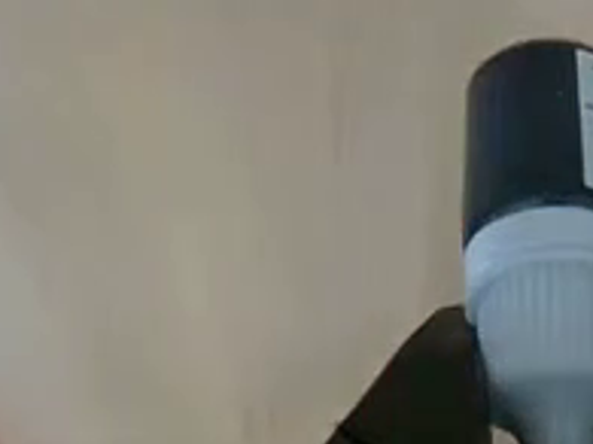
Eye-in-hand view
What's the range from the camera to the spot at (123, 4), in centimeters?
Around 15.8 cm.
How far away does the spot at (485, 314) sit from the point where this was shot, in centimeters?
Around 9.3 cm.
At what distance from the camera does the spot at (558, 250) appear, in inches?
Around 3.6 in.
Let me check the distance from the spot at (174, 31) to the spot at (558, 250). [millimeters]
Around 90 mm.
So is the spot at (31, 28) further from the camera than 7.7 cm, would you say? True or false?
True.
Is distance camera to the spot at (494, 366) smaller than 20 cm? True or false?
True.
